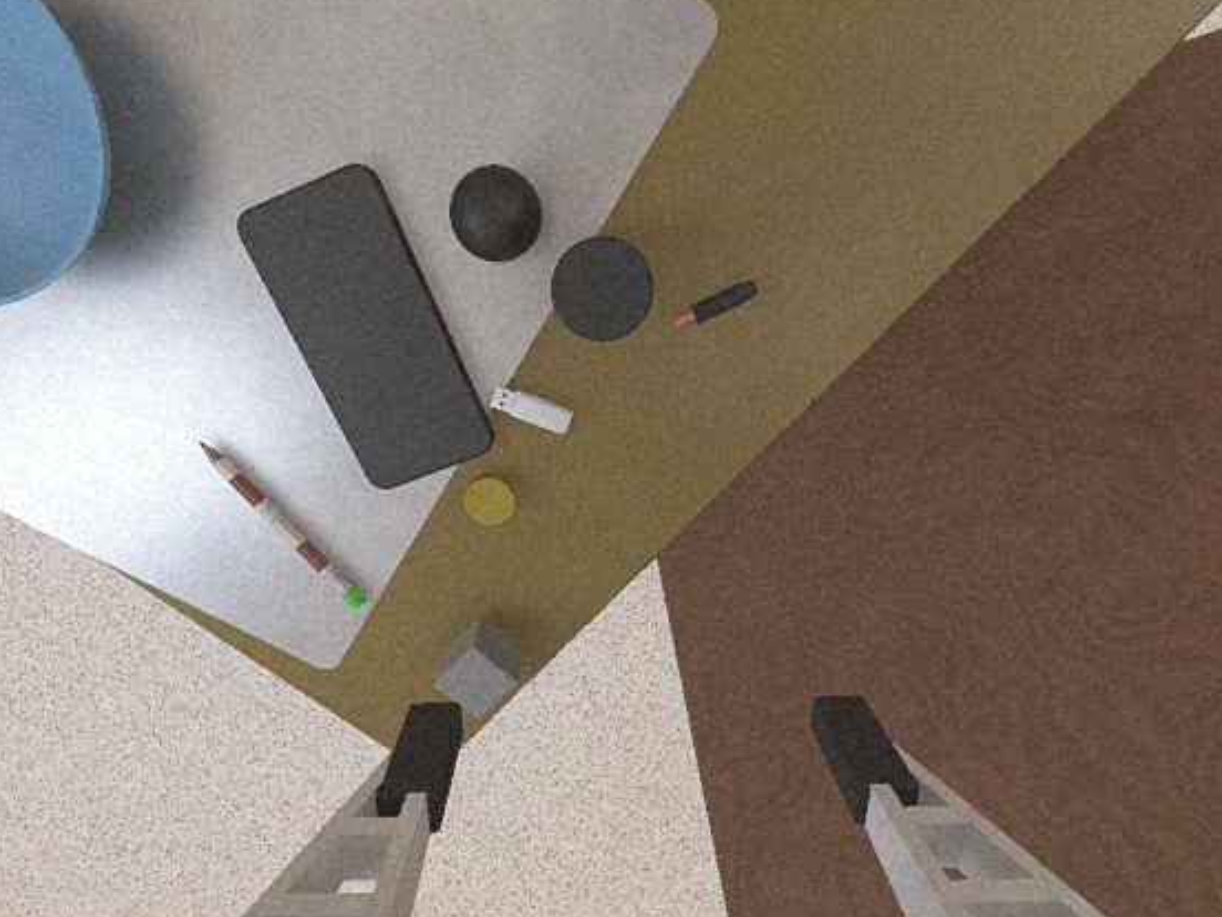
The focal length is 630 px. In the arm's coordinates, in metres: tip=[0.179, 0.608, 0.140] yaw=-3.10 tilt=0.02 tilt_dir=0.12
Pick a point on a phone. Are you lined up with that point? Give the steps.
Phone: at (368, 326)
Going straight down, the gripper lands at: (609, 413)
Gap right in the picture ≈ -0.124 m
Gap up in the picture ≈ 0.050 m
Picture right, in the arm's axes = (cos(yaw), sin(yaw)) = (cos(-3.10), sin(-3.10)) = (-0.999, -0.042)
Picture up, in the arm's axes = (-sin(yaw), cos(yaw)) = (0.042, -0.999)
Move = gap right × picture right + gap up × picture up = -0.124 × (-0.999, -0.042) + 0.050 × (0.042, -0.999) = (0.126, -0.045) m
Target = tip + move = (0.179, 0.608) + (0.126, -0.045) = (0.305, 0.563) m
Distance to move = √(0.126² + (-0.045)²) = 0.134 m
Lined up (within 0.02 m)? 0.134 ≥ 0.02, so no
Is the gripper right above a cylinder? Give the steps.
Cylinder: at (603, 289)
Going straight down, the gripper lands at: (609, 413)
Gap right in the picture ≈ -0.005 m
Gap up in the picture ≈ 0.072 m
Picture right, in the arm's axes = (cos(yaw), sin(yaw)) = (cos(-3.10), sin(-3.10)) = (-0.999, -0.042)
Picture up, in the arm's axes = (-sin(yaw), cos(yaw)) = (0.042, -0.999)
Move = gap right × picture right + gap up × picture up = -0.005 × (-0.999, -0.042) + 0.072 × (0.042, -0.999) = (0.008, -0.072) m
Target = tip + move = (0.179, 0.608) + (0.008, -0.072) = (0.187, 0.536) m
Distance to move = √(0.008² + (-0.072)²) = 0.072 m
Lined up (within 0.02 m)? 0.072 ≥ 0.02, so no
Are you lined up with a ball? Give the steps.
Ball: at (494, 213)
Going straight down, the gripper lands at: (609, 413)
Gap right in the picture ≈ -0.051 m
Gap up in the picture ≈ 0.102 m
Picture right, in the arm's axes = (cos(yaw), sin(yaw)) = (cos(-3.10), sin(-3.10)) = (-0.999, -0.042)
Picture up, in the arm's axes = (-sin(yaw), cos(yaw)) = (0.042, -0.999)
Move = gap right × picture right + gap up × picture up = -0.051 × (-0.999, -0.042) + 0.102 × (0.042, -0.999) = (0.055, -0.100) m
Target = tip + move = (0.179, 0.608) + (0.055, -0.100) = (0.234, 0.508) m
Distance to move = √(0.055² + (-0.100)²) = 0.114 m
Lined up (within 0.02 m)? 0.114 ≥ 0.02, so no
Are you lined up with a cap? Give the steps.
Cap: at (490, 497)
Going straight down, the gripper lands at: (609, 413)
Gap right in the picture ≈ -0.067 m
Gap up in the picture ≈ -0.043 m
Picture right, in the arm's axes = (cos(yaw), sin(yaw)) = (cos(-3.10), sin(-3.10)) = (-0.999, -0.042)
Picture up, in the arm's axes = (-sin(yaw), cos(yaw)) = (0.042, -0.999)
Move = gap right × picture right + gap up × picture up = -0.067 × (-0.999, -0.042) + (-0.043) × (0.042, -0.999) = (0.065, 0.046) m
Target = tip + move = (0.179, 0.608) + (0.065, 0.046) = (0.244, 0.654) m
Distance to move = √(0.065² + 0.046²) = 0.080 m
Lined up (within 0.02 m)? 0.080 ≥ 0.02, so no
